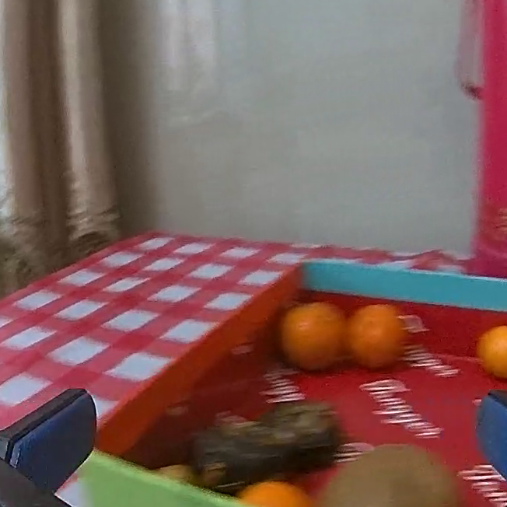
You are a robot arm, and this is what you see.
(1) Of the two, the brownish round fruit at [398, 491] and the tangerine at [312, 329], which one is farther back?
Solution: That would be the tangerine.
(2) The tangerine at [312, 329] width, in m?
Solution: Around 0.039m across.
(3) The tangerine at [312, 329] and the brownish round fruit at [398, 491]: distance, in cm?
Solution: They're about 16.3cm apart.
